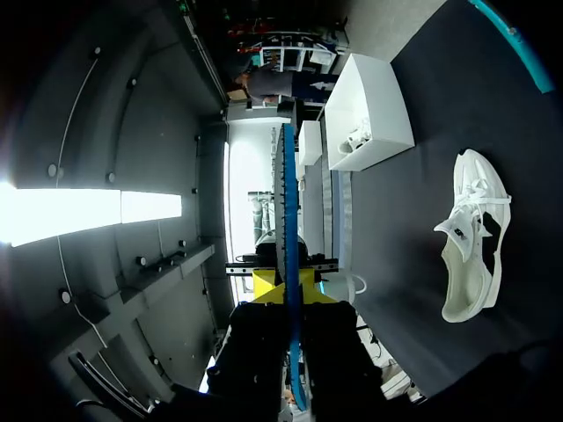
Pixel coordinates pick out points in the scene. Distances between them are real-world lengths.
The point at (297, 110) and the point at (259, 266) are 3.51 m apart.
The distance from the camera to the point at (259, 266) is 0.21 m.
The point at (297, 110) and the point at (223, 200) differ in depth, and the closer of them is the point at (297, 110).
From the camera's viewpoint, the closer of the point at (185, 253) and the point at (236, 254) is the point at (185, 253).
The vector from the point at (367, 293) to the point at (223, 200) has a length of 4.59 m.
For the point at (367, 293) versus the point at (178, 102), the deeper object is the point at (178, 102).
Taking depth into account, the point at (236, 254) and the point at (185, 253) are 1.60 m apart.
